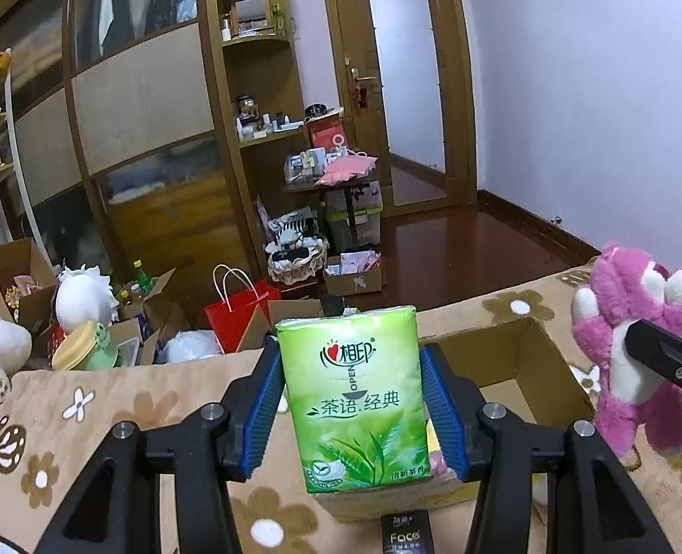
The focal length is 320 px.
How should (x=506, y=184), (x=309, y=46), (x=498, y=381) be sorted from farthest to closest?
1. (x=506, y=184)
2. (x=309, y=46)
3. (x=498, y=381)

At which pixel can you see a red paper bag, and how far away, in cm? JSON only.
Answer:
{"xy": [239, 313], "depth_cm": 87.9}

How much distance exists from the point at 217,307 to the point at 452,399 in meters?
0.922

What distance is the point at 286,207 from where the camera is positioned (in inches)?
59.96

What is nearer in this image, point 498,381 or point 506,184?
point 498,381

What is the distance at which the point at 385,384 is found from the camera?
10.9cm

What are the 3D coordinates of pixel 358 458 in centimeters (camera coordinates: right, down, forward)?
(0.6, 7.0, 10.7)

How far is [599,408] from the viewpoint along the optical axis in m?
0.113

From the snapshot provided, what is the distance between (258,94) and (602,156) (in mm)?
1631

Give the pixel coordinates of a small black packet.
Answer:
[406, 540]

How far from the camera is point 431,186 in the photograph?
208.9 cm

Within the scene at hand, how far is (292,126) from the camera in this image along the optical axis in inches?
49.42

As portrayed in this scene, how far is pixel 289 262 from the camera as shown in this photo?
128.3 centimetres

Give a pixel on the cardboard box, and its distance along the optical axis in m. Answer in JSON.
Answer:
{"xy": [522, 344], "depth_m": 0.317}

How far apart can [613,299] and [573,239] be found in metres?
1.651

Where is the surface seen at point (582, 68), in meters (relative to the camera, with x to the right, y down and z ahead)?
(1.110, -0.961, 0.887)

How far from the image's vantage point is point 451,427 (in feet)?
0.253

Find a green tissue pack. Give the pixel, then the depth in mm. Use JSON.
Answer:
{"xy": [357, 395], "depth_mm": 109}

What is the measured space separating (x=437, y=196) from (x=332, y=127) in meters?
0.947

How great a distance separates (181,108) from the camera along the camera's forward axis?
3.285 feet

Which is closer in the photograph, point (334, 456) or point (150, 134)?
point (334, 456)
